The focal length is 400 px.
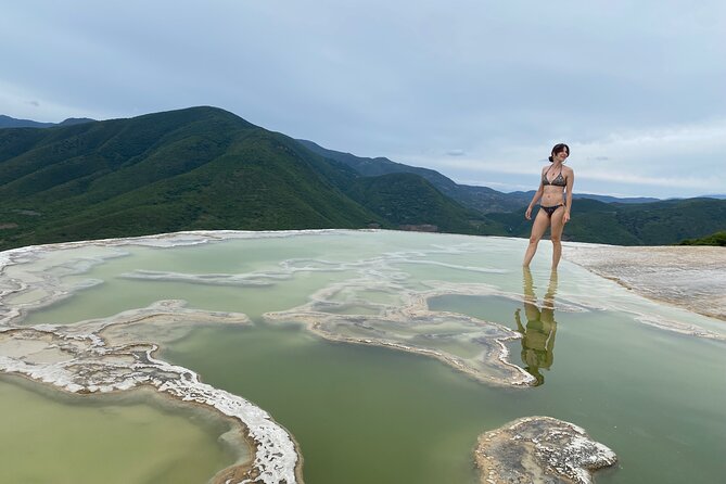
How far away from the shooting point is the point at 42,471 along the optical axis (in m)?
2.58

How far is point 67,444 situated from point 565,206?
10.3 m

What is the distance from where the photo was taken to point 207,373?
405 centimetres

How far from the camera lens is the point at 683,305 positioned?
7.70 meters

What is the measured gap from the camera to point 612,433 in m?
3.27

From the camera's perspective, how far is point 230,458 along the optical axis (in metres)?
2.82

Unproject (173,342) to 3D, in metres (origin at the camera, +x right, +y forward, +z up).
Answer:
(-2.30, 4.82, -1.22)

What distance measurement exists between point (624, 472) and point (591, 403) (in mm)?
1011

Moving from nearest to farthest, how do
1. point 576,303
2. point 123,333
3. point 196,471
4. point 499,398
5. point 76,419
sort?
point 196,471 → point 76,419 → point 499,398 → point 123,333 → point 576,303

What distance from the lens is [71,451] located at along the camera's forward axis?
2.76 m

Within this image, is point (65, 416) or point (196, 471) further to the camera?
point (65, 416)

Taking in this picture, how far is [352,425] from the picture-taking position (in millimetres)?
3227

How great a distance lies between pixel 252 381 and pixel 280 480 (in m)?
1.49

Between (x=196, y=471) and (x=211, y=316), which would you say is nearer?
(x=196, y=471)

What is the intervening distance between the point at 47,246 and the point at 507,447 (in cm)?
1089

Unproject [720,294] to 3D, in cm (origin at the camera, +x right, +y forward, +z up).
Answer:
(737, 820, -109)

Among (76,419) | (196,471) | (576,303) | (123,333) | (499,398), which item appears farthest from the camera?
(576,303)

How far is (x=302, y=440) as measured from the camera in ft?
9.90

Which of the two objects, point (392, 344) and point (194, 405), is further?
point (392, 344)

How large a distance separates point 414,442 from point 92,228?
90.0m

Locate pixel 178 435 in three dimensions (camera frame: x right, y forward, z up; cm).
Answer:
(-141, 304, -148)

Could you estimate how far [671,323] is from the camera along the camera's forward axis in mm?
6359

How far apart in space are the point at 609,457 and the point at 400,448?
1535 mm
